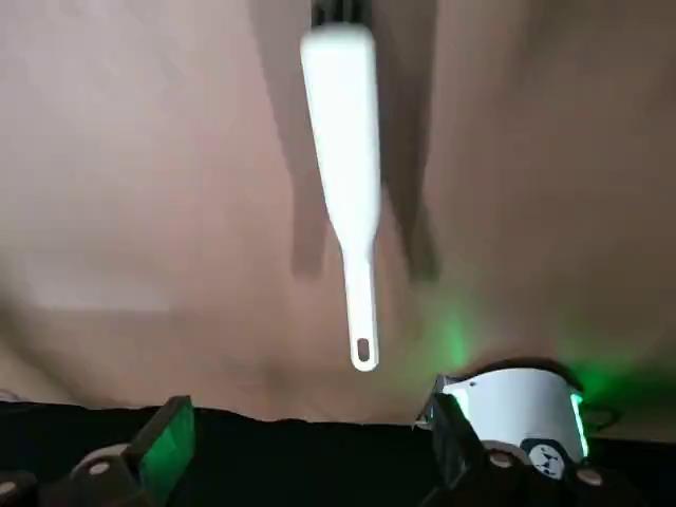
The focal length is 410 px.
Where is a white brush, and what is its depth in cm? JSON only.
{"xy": [339, 50], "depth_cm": 20.8}
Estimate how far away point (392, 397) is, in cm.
63.0
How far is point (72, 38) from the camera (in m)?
0.263
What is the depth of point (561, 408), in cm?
49.8
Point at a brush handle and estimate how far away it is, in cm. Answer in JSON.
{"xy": [360, 287], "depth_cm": 32.0}
